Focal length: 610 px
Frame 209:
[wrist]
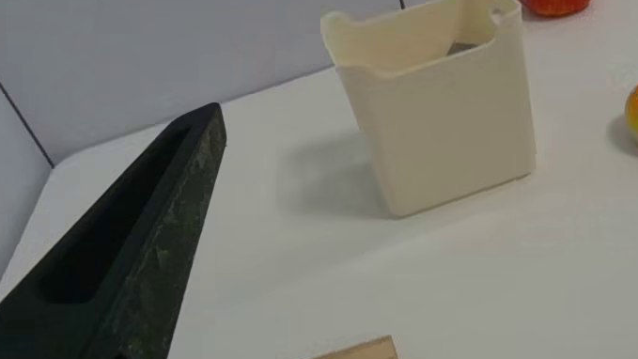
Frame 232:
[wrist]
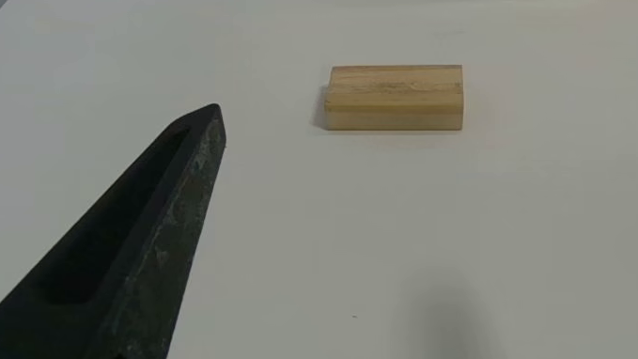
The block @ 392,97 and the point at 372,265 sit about 8.1 cm from each other.
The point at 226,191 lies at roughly 26.5 cm from the camera.
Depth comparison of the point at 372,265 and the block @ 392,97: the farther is the block @ 392,97.
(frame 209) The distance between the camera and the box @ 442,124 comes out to 37.2 cm.
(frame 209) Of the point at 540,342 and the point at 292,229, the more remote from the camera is the point at 292,229.
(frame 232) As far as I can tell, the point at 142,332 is 8.7 cm from the camera.
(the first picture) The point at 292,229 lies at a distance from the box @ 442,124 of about 14.5 cm.
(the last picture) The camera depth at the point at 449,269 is 21.9 cm.
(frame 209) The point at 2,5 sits 58.4 cm from the camera.
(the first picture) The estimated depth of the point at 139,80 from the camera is 64.3 cm.
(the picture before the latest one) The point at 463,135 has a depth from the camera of 37.9 cm.
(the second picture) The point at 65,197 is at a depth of 27.7 cm.
